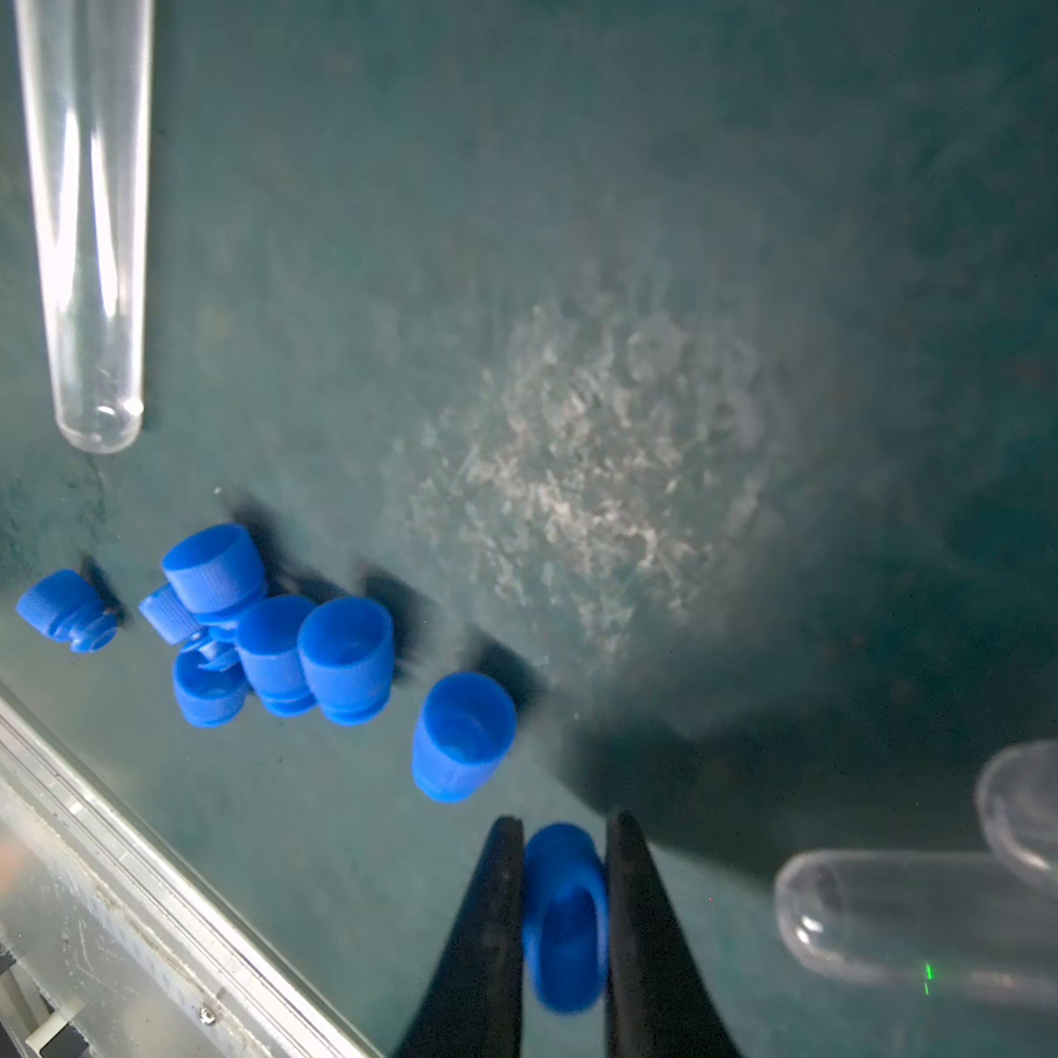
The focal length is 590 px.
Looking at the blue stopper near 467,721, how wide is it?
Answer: 1.5 centimeters
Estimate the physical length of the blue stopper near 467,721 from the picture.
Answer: 2.1 centimeters
